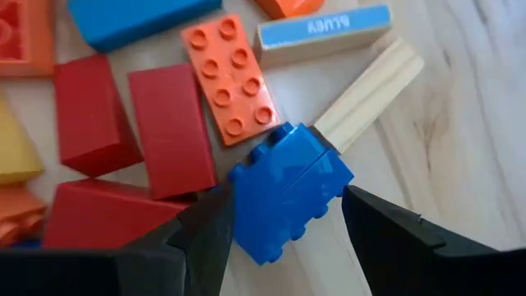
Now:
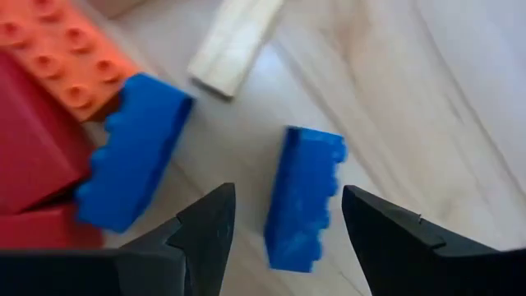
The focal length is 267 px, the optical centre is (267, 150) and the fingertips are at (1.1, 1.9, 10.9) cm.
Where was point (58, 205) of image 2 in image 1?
[188, 202]
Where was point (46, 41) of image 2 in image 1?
[230, 80]
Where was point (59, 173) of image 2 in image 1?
[204, 179]
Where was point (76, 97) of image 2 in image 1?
[233, 126]
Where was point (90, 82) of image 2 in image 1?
[247, 119]
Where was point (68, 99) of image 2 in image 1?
[226, 125]
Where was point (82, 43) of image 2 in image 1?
[255, 90]
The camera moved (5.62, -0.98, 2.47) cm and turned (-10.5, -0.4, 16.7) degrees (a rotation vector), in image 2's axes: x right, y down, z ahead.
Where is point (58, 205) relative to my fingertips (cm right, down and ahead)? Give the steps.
In image 1: (188, 202)
Lens distortion: small
Corrected for the turn = (188, 202) rotated by (10.5, 0.4, -16.7) degrees = (203, 173)
Shift in x = 203 − 58 = 145 px
Pixels from centre = 203 − 267 = -64 px
Depth = (focal length × move right − pixels from centre × move ahead) ÷ shift = (267 × 5.62 − (-64) × 2.47) ÷ 145 = (1500.54 − (-158.08)) ÷ 145 = 1658.62 ÷ 145 = 11.4 cm
Right of the camera = (x − centre x) × depth ÷ focal length = (58 − 267) × 11.4 ÷ 267 = -8.9 cm
Down from the camera = (y − centre y) × depth ÷ focal length = (205 − 150) × 11.4 ÷ 267 = 2.3 cm
Offset = (right, down, depth) − fingertips = (-8.9, 2.3, 11.4) − (1.1, 1.9, 10.9) = (-10.0, 0.4, 0.5) cm
Between the fingers? no
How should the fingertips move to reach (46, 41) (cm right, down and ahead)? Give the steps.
In image 1: (230, 80)
Lens distortion: small
Corrected for the turn = (230, 80) rotated by (10.5, 0.4, -16.7) degrees = (202, 40)
Shift in x = 202 − 46 = 156 px
Pixels from centre = 202 − 267 = -65 px
Depth = (focal length × move right − pixels from centre × move ahead) ÷ shift = (267 × 5.62 − (-65) × 2.47) ÷ 156 = (1500.54 − (-160.55)) ÷ 156 = 1661.09 ÷ 156 = 10.6 cm
Right of the camera = (x − centre x) × depth ÷ focal length = (46 − 267) × 10.6 ÷ 267 = -8.8 cm
Down from the camera = (y − centre y) × depth ÷ focal length = (41 − 150) × 10.6 ÷ 267 = -4.3 cm
Offset = (right, down, depth) − fingertips = (-8.8, -4.3, 10.6) − (1.1, 1.9, 10.9) = (-9.9, -6.2, -0.3) cm
Between the fingers? no
